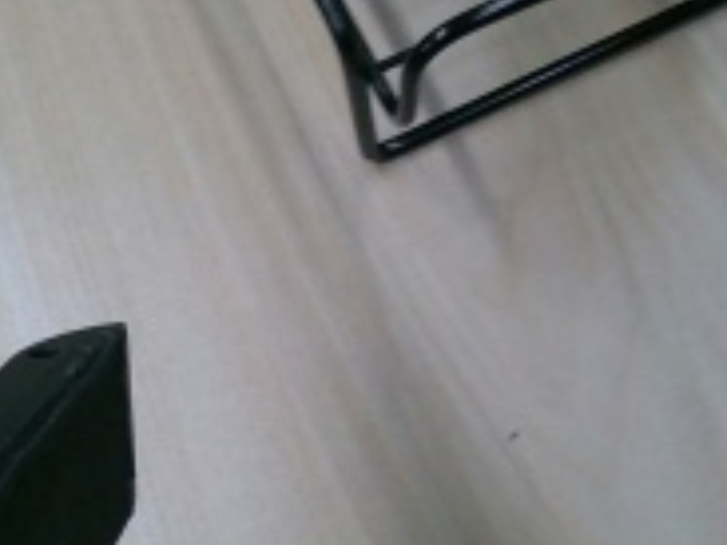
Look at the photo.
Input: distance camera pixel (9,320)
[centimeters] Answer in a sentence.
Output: The camera sees pixel (9,320) at a depth of 18.0 centimeters.
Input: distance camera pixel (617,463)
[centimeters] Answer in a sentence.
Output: The camera sees pixel (617,463) at a depth of 15.9 centimeters.
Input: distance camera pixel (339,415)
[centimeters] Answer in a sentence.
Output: The camera sees pixel (339,415) at a depth of 16.6 centimeters.
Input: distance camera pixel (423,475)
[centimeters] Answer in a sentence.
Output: The camera sees pixel (423,475) at a depth of 16.1 centimeters.
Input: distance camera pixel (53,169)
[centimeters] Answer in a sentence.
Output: The camera sees pixel (53,169) at a depth of 19.2 centimeters.
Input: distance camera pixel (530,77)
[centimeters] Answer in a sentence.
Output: The camera sees pixel (530,77) at a depth of 18.6 centimeters.
